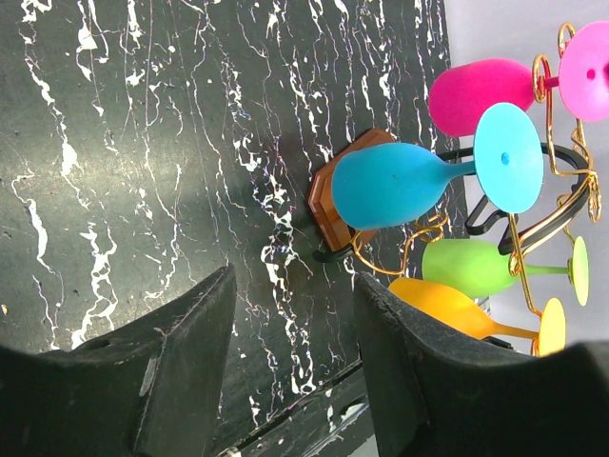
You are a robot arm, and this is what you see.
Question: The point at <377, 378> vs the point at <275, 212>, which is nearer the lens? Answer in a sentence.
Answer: That's the point at <377, 378>.

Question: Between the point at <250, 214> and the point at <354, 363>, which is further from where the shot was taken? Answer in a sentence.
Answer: The point at <354, 363> is farther.

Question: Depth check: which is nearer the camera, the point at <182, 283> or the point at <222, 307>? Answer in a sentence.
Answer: That's the point at <222, 307>.

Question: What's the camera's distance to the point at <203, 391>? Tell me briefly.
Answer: Roughly 4.0 inches.

